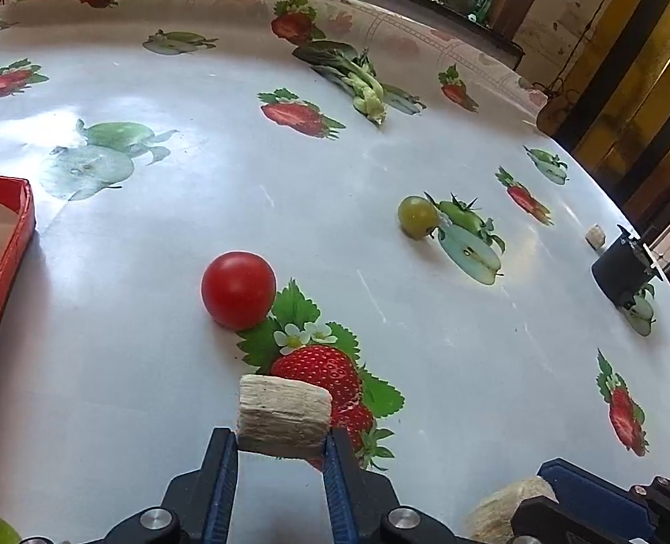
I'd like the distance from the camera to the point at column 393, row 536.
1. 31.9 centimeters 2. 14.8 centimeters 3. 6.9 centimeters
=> 3
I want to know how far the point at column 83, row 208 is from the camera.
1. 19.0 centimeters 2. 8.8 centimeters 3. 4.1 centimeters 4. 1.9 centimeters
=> 1
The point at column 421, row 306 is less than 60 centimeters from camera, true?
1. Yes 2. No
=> 1
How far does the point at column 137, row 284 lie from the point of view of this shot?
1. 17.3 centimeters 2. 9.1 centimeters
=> 1
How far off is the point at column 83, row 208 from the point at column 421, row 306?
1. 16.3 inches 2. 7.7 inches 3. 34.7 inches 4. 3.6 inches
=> 2
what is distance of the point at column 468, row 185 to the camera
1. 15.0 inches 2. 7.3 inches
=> 1
